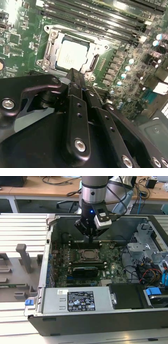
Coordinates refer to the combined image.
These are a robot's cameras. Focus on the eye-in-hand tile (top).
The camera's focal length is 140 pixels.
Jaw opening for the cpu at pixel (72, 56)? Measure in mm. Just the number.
46
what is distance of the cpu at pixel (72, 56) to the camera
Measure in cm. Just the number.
21.9
